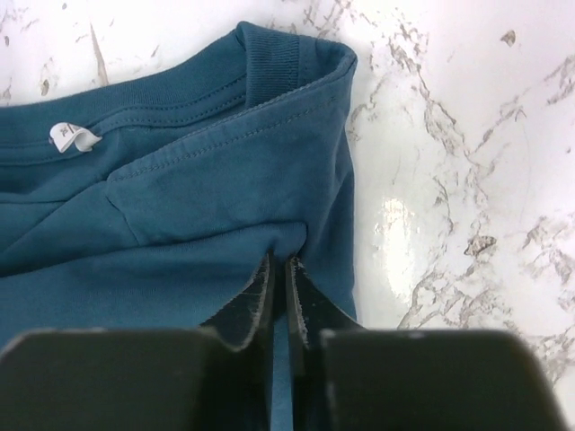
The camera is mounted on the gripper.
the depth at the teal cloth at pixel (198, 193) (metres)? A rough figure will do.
Roughly 0.14 metres from the viewpoint.
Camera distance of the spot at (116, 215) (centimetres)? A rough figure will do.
I'd estimate 15 centimetres.
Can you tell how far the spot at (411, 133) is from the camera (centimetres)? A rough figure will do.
14 centimetres, roughly.
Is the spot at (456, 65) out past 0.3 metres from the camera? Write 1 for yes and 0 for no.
0
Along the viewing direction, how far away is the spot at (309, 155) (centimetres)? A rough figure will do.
Roughly 14 centimetres.
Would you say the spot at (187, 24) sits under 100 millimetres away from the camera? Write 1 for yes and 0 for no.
0
